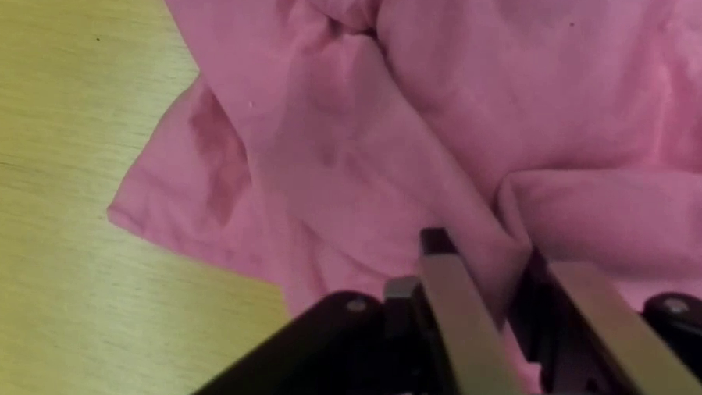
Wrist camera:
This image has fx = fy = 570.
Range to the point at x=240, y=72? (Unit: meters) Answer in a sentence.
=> Looking through the camera, the point at x=240, y=72 is about 0.217 meters away.
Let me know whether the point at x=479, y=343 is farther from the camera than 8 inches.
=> nope
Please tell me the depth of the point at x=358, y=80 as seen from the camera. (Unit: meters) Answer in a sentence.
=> From where the picture was taken, the point at x=358, y=80 is about 0.198 meters away.
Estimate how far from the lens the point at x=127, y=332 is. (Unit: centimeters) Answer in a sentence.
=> In this image, the depth of the point at x=127, y=332 is roughly 28.4 centimeters.
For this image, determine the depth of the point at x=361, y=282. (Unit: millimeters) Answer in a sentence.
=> The camera is separated from the point at x=361, y=282 by 189 millimeters.
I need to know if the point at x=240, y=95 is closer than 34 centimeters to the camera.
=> yep
